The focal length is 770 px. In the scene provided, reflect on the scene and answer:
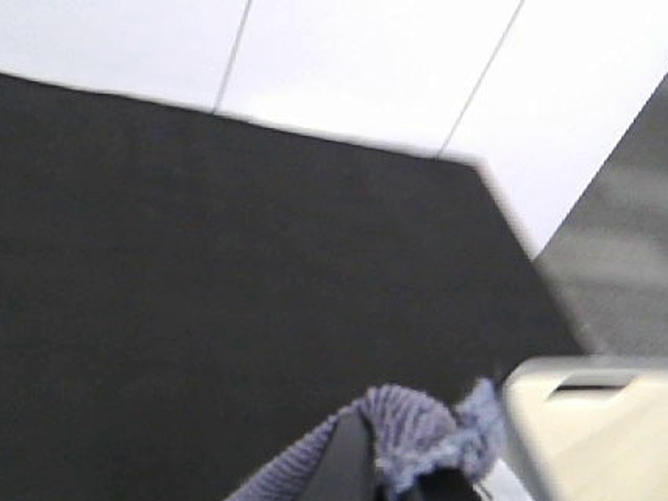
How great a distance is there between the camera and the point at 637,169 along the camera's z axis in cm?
320.6

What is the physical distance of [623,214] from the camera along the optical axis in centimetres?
283.2

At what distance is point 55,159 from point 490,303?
0.547m

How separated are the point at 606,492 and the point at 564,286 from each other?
1.680 m

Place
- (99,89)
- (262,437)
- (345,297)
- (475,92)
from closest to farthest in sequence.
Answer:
(262,437) → (345,297) → (99,89) → (475,92)

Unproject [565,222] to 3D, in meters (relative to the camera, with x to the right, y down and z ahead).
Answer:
(0.800, -0.097, 2.627)

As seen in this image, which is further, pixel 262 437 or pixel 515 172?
pixel 515 172

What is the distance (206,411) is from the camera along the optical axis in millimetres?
698

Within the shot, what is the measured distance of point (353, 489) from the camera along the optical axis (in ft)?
0.300

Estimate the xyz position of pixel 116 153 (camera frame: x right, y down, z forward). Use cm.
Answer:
(-25.6, -11.4, 92.8)

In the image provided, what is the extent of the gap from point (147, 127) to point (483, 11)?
502 mm

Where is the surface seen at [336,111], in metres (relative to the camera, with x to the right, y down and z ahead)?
(0.004, -0.206, 1.146)

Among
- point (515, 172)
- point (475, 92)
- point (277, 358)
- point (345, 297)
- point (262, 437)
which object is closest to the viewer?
point (262, 437)

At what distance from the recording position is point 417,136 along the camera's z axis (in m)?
1.225

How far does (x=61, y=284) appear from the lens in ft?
2.456

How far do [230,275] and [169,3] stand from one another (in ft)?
1.208

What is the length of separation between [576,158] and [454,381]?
686mm

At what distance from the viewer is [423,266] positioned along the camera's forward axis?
3.236 ft

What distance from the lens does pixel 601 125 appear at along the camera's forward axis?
1343 millimetres

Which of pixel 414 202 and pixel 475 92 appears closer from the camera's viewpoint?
pixel 414 202

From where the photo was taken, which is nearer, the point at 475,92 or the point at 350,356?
the point at 350,356

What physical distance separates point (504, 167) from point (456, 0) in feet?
1.129

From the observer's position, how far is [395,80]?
114.3 cm
